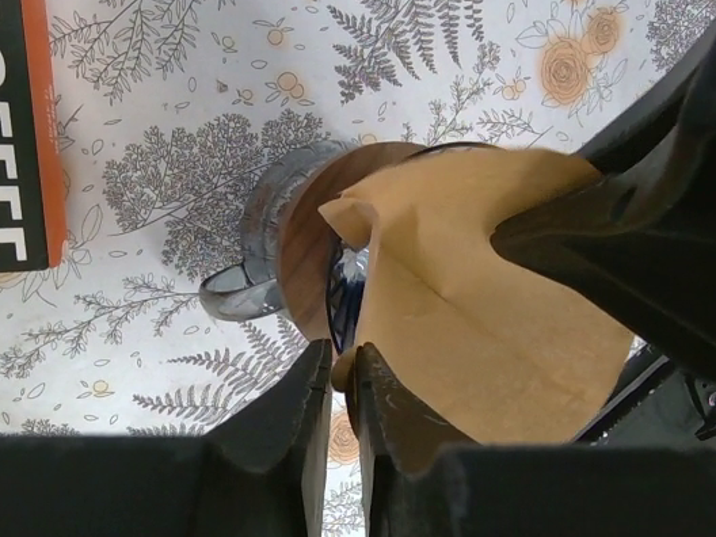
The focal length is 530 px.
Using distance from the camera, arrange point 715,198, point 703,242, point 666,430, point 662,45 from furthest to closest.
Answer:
point 666,430, point 662,45, point 703,242, point 715,198

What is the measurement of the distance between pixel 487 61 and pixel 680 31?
0.558 ft

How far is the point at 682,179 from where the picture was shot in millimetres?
87

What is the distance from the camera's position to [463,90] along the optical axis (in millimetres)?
343

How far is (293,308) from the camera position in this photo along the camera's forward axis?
21.4 centimetres

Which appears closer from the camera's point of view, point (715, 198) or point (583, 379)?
point (715, 198)

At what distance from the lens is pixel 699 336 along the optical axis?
0.13 metres

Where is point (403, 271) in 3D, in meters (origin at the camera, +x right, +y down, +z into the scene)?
(0.015, 0.001, 0.175)

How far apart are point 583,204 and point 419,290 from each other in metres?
0.06

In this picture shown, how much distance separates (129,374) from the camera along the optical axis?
0.30m

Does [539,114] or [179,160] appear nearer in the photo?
[179,160]

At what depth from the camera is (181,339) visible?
30.6cm

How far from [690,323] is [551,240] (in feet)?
0.13

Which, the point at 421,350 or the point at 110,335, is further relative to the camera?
the point at 110,335

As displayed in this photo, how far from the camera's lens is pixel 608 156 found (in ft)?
0.46

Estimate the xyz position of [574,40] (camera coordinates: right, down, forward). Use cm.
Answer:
(14.8, -15.7, 36.7)

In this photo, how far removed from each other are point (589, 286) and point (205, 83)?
0.23 metres

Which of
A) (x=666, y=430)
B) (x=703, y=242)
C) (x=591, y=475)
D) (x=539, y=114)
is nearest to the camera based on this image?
(x=591, y=475)

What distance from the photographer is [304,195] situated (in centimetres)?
20.9

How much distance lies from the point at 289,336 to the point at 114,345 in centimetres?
10.1

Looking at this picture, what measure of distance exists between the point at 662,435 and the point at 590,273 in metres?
0.40

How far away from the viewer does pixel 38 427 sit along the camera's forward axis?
0.29 metres

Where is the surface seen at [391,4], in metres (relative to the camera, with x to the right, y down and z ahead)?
(0.020, -0.157, 0.317)
